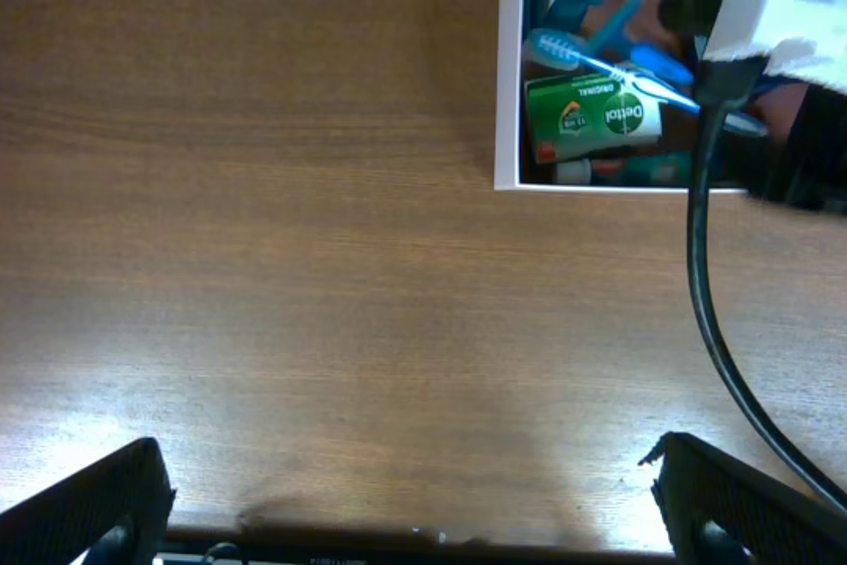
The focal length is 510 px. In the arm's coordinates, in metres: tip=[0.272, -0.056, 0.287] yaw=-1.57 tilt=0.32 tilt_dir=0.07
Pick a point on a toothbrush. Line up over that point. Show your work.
Toothbrush: at (559, 47)
Spot straight below the gripper: (426, 276)
Gap right in the image ≈ 0.087 m
Gap up in the image ≈ 0.158 m
Image right, in the arm's axes = (cos(yaw), sin(yaw)) = (cos(-1.57), sin(-1.57)) = (0.001, -1.000)
Image up, in the arm's axes = (-sin(yaw), cos(yaw)) = (1.000, 0.001)
Move = gap right × image right + gap up × image up = 0.087 × (0.001, -1.000) + 0.158 × (1.000, 0.001) = (0.158, -0.087) m
Goal = tip + move = (0.272, -0.056) + (0.158, -0.087) = (0.430, -0.143) m
Distance to move = √(0.158² + (-0.087)²) = 0.180 m
Lined up to begin with (within 0.02 m)? 0.180 ≥ 0.02, so no
